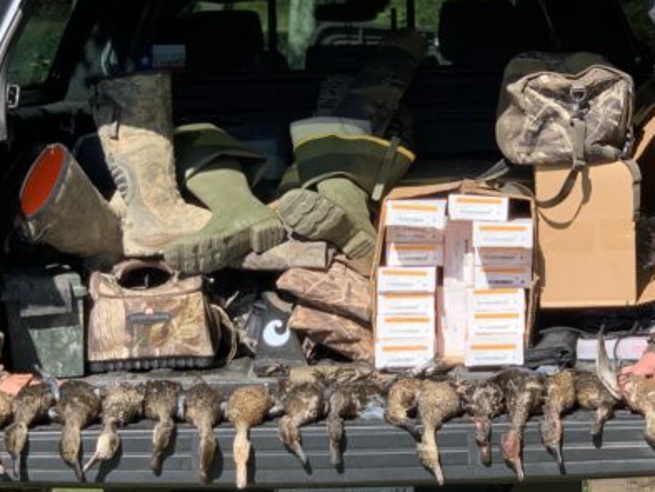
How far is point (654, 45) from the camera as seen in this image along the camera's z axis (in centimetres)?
519

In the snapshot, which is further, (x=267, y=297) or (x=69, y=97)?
(x=69, y=97)

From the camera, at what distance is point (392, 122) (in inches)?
217

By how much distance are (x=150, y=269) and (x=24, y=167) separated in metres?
0.48

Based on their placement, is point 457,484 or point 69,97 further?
point 69,97

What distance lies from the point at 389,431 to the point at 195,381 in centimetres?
76

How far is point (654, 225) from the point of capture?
4708 mm

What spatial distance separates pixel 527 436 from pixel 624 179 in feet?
3.65

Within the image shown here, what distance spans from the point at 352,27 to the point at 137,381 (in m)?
2.26

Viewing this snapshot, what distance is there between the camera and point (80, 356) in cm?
449

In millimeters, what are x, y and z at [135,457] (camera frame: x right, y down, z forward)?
(-438, 484, 3745)

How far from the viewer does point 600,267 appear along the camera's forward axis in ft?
14.9

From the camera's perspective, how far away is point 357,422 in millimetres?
3785

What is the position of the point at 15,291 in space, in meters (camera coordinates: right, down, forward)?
(-0.86, 0.12, 4.50)

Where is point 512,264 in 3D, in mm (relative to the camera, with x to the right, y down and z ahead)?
(501, 50, 4466)

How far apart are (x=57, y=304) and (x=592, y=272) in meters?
1.48

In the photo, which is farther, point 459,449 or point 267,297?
point 267,297

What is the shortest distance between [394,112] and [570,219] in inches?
43.5

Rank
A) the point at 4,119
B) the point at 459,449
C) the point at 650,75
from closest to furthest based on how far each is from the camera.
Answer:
the point at 459,449 → the point at 4,119 → the point at 650,75

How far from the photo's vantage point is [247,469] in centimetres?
372

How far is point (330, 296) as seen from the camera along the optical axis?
4637 millimetres

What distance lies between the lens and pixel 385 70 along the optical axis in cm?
568

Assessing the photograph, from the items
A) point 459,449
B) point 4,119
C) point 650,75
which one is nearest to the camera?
point 459,449
